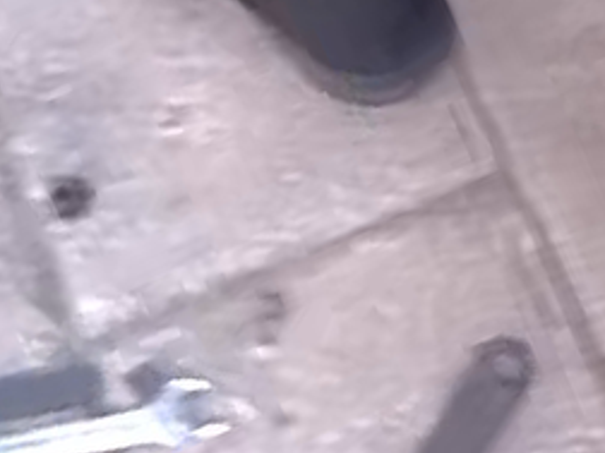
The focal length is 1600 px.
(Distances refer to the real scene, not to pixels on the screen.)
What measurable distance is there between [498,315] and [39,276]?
246 millimetres

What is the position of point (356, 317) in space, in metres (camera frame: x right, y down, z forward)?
(0.028, 0.048, 0.849)

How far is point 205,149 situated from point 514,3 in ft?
0.629

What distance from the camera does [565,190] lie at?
864 millimetres

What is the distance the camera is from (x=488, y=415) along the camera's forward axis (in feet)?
2.730

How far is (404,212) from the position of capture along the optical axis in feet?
2.832

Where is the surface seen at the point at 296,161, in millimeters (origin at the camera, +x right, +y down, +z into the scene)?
(-3, -35, 873)

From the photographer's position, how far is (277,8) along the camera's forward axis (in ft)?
2.933

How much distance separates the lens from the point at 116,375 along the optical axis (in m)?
0.844

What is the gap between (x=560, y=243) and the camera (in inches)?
33.70

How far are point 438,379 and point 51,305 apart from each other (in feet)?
0.686

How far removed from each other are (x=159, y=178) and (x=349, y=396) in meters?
0.159

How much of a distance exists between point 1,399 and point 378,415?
0.646ft

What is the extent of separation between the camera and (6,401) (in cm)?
84.5

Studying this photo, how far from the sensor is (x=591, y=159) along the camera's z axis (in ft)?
2.849

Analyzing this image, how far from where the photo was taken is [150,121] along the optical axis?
886 millimetres

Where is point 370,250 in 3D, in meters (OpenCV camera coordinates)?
(0.037, 0.013, 0.858)

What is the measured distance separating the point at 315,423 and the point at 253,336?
5.6cm
